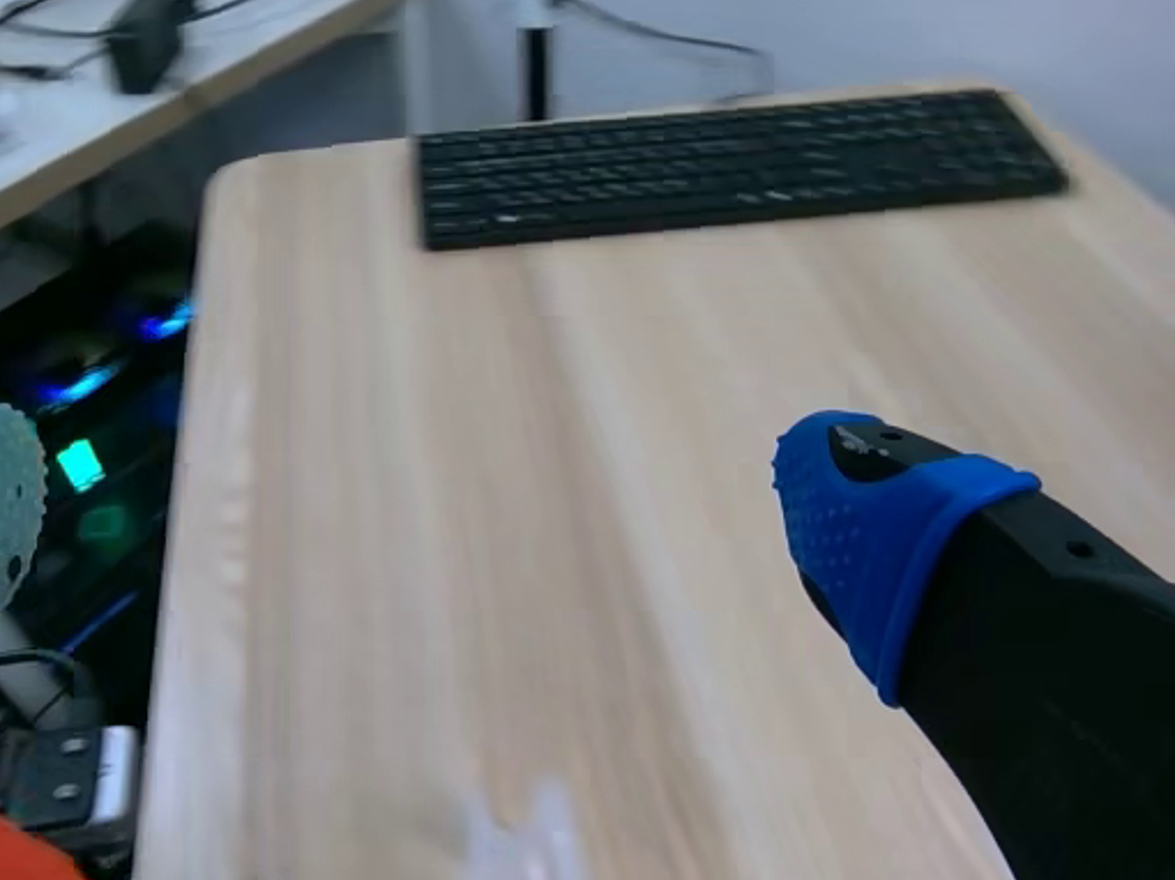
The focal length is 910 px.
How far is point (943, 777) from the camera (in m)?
0.317
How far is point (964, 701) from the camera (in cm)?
8.5
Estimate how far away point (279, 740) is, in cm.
33.9
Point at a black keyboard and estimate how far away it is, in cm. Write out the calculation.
Position in the image: (736, 164)
Edge pixels: (418, 193), (1038, 136)
Apparent span = √((1038 - 418)² + (193 - 136)²) = 623 px
Physical span ≈ 40.8 cm
Depth = focal length · physical span / apparent span = 910 · 40.8 / 623 = 59.6 cm
